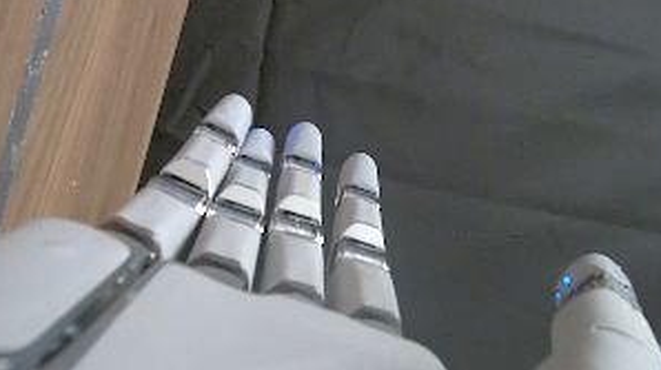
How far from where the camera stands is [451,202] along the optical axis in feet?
1.939

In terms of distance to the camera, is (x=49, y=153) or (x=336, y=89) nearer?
(x=49, y=153)

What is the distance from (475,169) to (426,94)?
103mm

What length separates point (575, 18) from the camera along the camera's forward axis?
59.7cm

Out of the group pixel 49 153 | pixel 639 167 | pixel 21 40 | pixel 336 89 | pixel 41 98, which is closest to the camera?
pixel 21 40

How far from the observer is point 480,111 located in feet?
1.932

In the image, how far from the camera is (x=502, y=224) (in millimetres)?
600

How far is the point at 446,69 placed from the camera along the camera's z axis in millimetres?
582

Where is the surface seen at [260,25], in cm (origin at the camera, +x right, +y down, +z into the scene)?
(-7.8, -16.6, 55.4)

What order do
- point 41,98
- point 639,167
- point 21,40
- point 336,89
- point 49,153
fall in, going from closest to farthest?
point 21,40 → point 41,98 → point 49,153 → point 336,89 → point 639,167

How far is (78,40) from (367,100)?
32.8 cm

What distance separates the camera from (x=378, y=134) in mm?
576

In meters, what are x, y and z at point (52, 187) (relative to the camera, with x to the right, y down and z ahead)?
(-0.183, 0.001, 0.328)

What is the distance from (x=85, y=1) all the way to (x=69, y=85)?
50mm

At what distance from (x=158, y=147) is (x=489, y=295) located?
0.422m

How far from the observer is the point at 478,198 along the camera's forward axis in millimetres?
595

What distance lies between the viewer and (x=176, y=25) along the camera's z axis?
507 millimetres

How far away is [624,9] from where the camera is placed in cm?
60.3

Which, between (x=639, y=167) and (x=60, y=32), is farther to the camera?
(x=639, y=167)

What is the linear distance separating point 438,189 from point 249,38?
0.891 feet

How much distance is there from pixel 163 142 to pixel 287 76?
154 millimetres

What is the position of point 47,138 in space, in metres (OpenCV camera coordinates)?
(-0.174, -0.027, 0.306)

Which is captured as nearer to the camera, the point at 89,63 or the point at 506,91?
the point at 89,63
